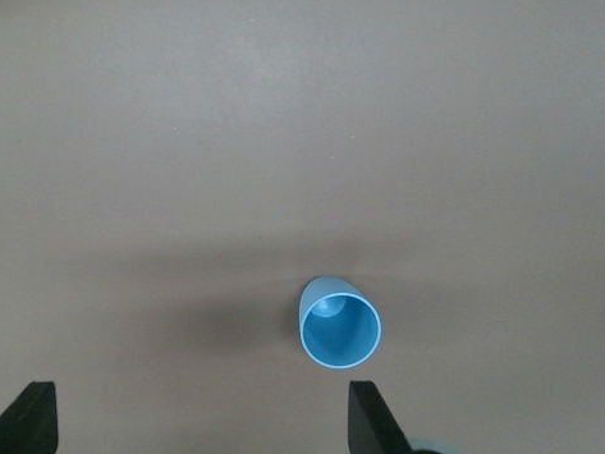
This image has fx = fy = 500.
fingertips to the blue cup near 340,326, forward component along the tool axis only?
Roughly 388 millimeters
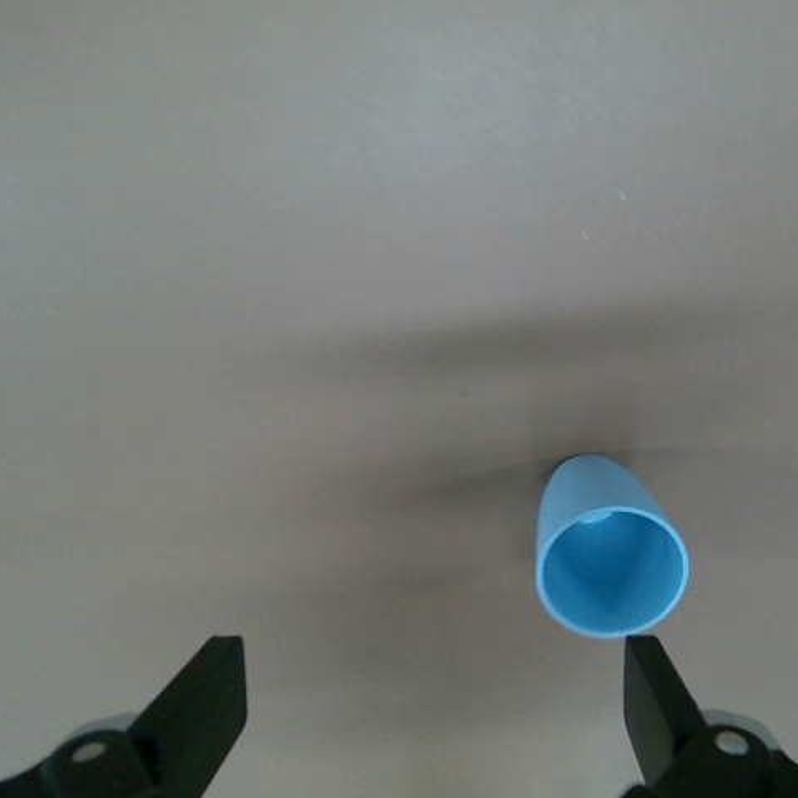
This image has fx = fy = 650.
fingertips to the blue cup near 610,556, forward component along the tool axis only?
Roughly 240 millimeters
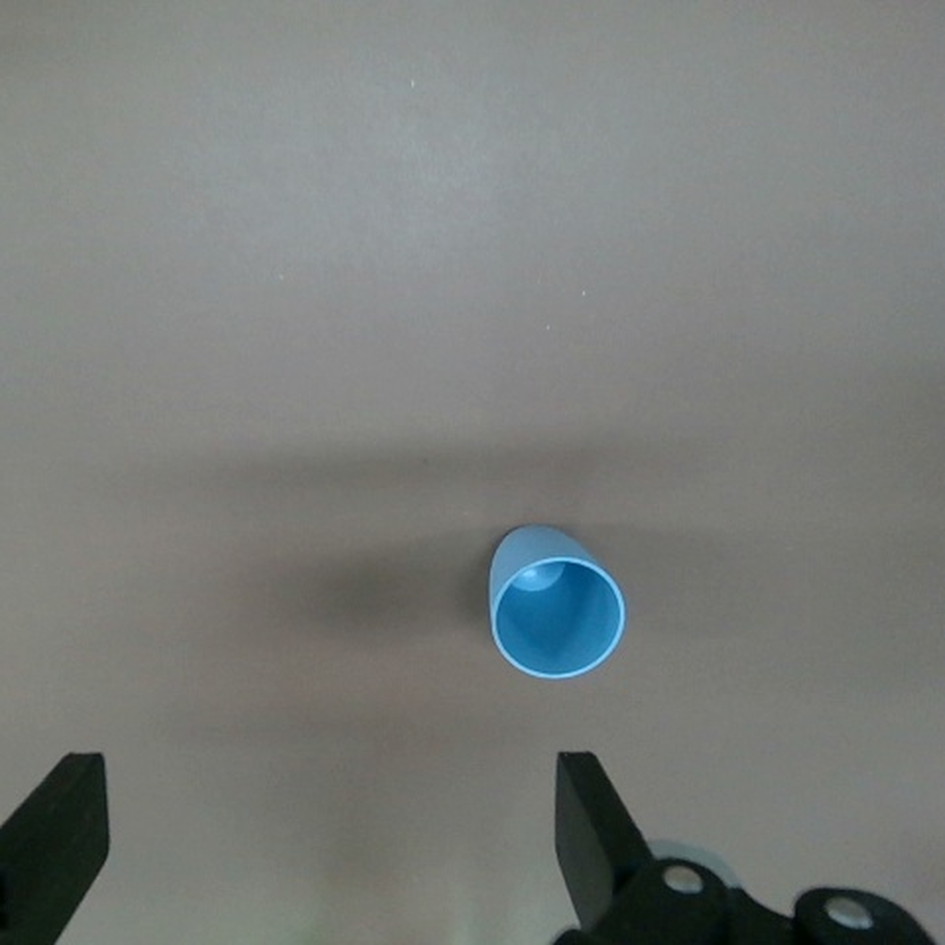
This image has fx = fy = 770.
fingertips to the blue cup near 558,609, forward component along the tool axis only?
Roughly 358 millimeters
